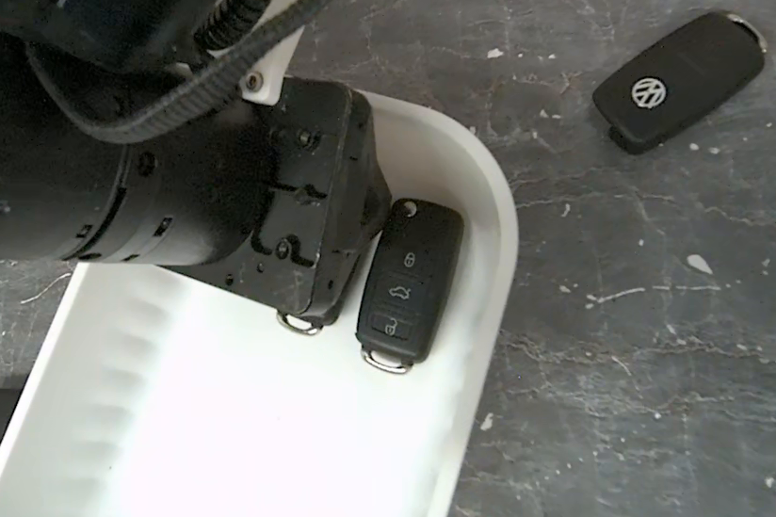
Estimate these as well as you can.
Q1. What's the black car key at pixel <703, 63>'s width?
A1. Approximately 3.5 centimeters.

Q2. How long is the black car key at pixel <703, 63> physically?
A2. Approximately 6.8 centimeters.

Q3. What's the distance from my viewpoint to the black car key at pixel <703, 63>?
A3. Approximately 25.9 centimeters.

